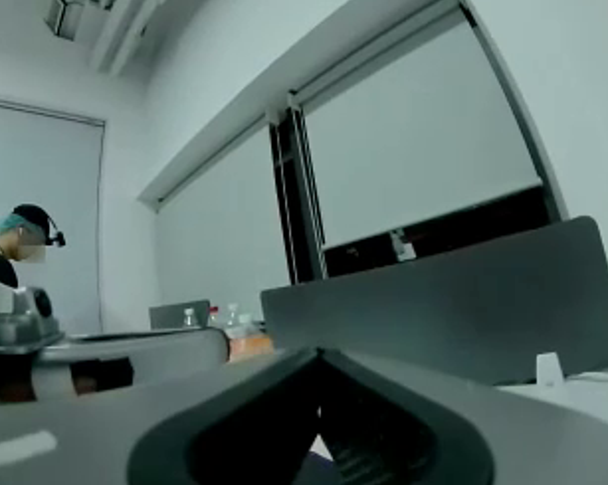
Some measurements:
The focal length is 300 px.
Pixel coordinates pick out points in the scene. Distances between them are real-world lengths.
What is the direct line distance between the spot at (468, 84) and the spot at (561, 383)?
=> 28.5 inches
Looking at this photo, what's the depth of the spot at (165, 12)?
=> 70.0 inches
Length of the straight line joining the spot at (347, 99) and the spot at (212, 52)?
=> 33.0 inches
